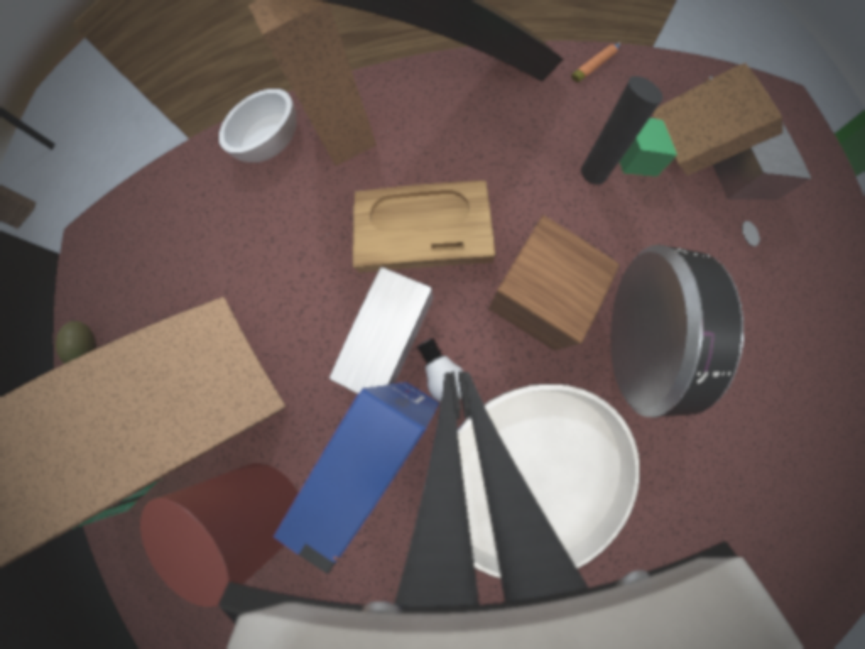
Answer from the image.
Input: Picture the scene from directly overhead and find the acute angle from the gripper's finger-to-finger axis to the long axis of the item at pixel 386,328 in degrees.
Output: About 64 degrees.
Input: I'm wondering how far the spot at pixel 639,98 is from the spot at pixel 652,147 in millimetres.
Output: About 70 millimetres.
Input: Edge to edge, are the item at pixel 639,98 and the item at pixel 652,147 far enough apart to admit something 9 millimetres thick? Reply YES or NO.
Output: YES.
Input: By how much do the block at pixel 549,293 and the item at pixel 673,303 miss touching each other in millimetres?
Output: About 13 millimetres.
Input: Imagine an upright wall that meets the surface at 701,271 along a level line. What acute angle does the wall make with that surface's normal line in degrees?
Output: About 30 degrees.
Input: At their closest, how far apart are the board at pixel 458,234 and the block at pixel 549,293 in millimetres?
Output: About 12 millimetres.
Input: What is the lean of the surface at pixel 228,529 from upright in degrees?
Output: About 0 degrees.
